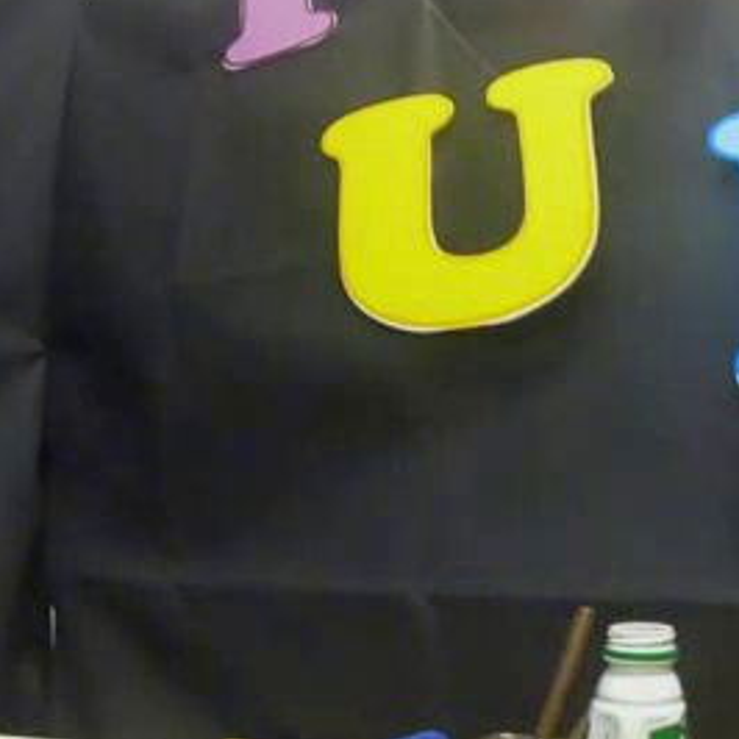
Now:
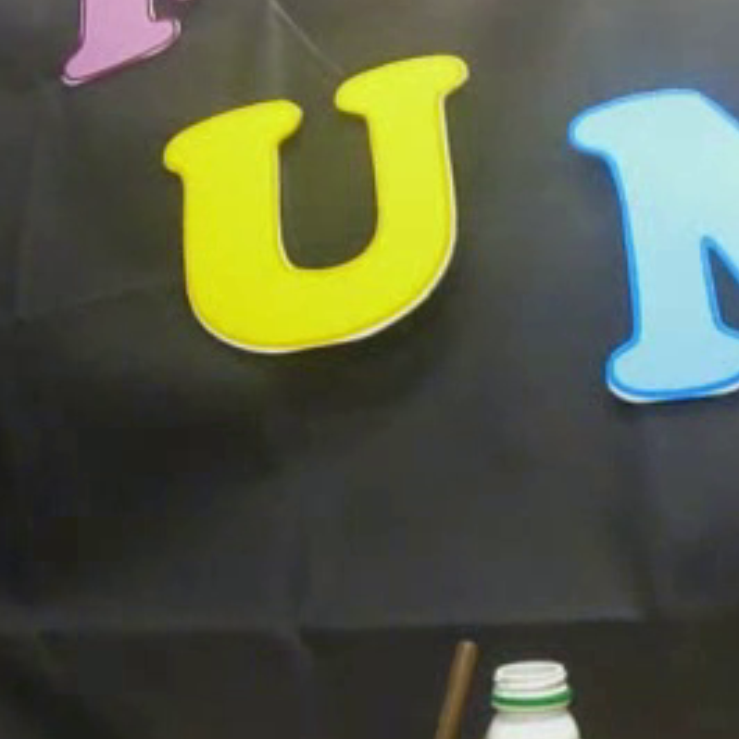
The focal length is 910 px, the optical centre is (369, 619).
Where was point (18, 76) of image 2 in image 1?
[178, 58]
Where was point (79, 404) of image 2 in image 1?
[232, 372]
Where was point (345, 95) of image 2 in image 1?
[496, 92]
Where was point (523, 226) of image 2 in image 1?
[662, 224]
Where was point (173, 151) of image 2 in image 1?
[330, 137]
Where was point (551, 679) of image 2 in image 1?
[661, 637]
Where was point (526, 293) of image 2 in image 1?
[662, 287]
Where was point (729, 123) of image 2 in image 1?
out of view
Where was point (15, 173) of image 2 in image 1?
[177, 151]
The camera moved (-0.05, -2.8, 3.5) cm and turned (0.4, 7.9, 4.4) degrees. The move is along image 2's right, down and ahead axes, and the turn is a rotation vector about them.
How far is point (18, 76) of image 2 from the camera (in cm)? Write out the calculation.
Match in image 1: (178, 58)
Lens distortion: too large to triangulate
Depth by eye ≈ 84.8 cm
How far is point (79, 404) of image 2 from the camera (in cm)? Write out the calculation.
Match in image 1: (232, 372)
Lens distortion: too large to triangulate
Depth by eye ≈ 84.0 cm
